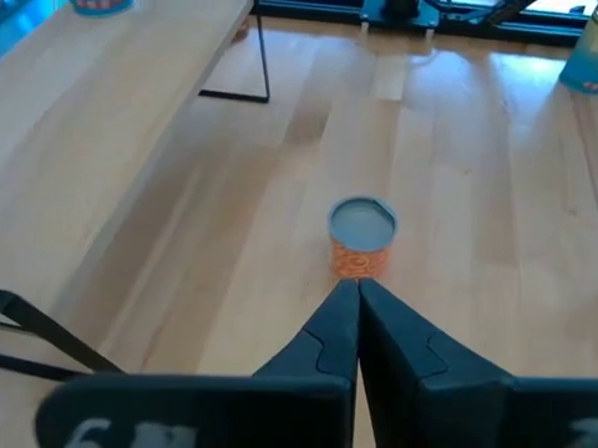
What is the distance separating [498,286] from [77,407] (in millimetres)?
420

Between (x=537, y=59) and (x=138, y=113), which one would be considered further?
(x=537, y=59)

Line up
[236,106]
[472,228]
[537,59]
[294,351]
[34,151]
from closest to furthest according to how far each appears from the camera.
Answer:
1. [294,351]
2. [34,151]
3. [472,228]
4. [236,106]
5. [537,59]

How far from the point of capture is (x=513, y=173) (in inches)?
18.84

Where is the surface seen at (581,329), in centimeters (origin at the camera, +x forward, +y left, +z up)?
(36.4, -26.6, -9.9)

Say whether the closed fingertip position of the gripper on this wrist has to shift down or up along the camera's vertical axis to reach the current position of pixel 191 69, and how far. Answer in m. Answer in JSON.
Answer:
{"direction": "up", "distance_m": 0.160}

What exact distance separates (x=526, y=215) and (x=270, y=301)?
0.300m

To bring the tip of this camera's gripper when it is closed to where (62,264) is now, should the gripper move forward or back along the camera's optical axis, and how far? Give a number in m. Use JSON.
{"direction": "forward", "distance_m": 0.140}

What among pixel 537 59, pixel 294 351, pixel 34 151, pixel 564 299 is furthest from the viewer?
pixel 537 59

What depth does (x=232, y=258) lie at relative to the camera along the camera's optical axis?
424 mm

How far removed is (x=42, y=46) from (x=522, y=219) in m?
0.524

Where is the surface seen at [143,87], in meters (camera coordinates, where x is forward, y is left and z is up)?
(0.353, 0.133, 0.117)

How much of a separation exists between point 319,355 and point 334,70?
608 mm

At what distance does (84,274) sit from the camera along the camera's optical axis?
0.836ft

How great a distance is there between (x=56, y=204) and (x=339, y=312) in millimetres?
261

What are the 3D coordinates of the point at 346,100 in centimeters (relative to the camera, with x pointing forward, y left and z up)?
(57.0, -6.8, 17.6)

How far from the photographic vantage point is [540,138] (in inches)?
20.14

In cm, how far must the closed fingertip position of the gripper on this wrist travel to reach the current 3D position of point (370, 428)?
26.6

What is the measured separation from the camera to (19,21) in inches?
97.06

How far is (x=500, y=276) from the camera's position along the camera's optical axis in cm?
39.8

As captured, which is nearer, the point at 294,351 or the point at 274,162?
the point at 294,351

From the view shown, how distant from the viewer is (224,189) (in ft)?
1.575

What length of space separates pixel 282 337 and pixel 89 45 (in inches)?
13.18

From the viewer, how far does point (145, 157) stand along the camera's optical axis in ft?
0.993

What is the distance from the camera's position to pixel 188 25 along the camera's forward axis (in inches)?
16.17

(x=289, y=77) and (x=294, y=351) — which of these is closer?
(x=294, y=351)

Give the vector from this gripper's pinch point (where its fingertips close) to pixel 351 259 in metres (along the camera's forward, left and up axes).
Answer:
(0.266, -0.035, -0.013)
